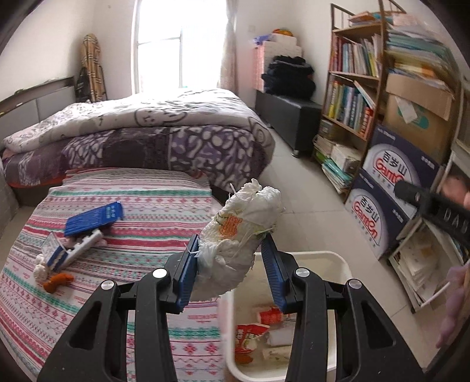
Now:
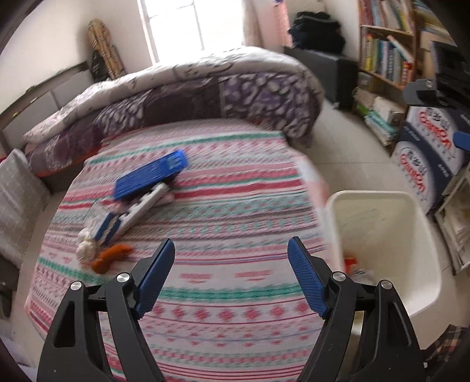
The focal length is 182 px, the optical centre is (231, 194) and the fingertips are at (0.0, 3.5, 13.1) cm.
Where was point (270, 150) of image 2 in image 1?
[195, 208]
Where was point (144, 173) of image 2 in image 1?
[88, 217]
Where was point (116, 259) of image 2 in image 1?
[61, 283]
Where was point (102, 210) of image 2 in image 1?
[55, 242]
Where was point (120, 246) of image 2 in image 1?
[65, 274]
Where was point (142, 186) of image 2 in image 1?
[85, 229]
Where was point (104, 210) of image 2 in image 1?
[56, 242]
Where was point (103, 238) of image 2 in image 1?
[53, 265]
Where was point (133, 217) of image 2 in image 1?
[76, 253]
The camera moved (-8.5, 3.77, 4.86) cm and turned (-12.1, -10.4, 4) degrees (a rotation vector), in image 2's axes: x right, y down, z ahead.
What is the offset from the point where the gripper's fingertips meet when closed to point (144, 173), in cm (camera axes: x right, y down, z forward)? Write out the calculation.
Same point in image 1: (88, 217)
Lens distortion: too large to triangulate
Depth by eye ≈ 29.6 cm
Right of the camera ≈ -15.5 cm
Down from the camera ≈ -3.8 cm
From the fingertips = (right, down, depth) - fingertips = (-15.5, -3.8, 29.6) - (0.0, 3.5, 13.1) = (-15.5, -7.3, 16.5) cm
Between the fingers? no
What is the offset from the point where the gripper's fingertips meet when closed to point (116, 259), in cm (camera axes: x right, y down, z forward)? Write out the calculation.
Same point in image 1: (61, 283)
Lens distortion: too large to triangulate
Depth by eye ≈ 22.4 cm
Right of the camera ≈ -17.6 cm
Down from the camera ≈ 9.9 cm
From the fingertips = (right, down, depth) - fingertips = (-17.6, 9.9, 22.4) - (0.0, 3.5, 13.1) = (-17.6, 6.4, 9.3) cm
Between the fingers? no
